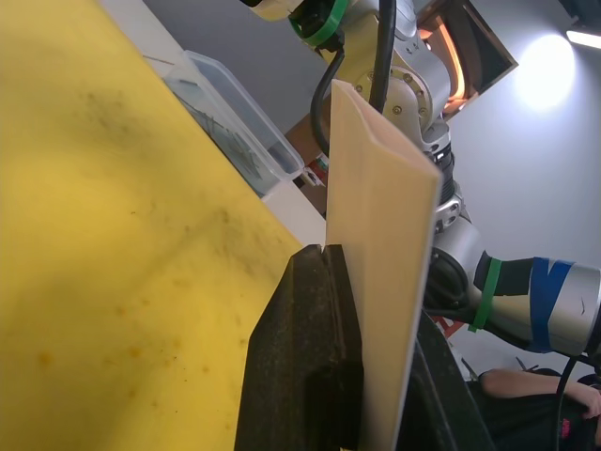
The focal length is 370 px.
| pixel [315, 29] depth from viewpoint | 25.2 centimetres. |
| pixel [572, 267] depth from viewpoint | 27.5 centimetres. |
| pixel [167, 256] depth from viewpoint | 25.1 centimetres. |
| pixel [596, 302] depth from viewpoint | 25.7 centimetres. |
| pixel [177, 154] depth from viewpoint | 34.9 centimetres. |
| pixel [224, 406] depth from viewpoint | 21.2 centimetres. |
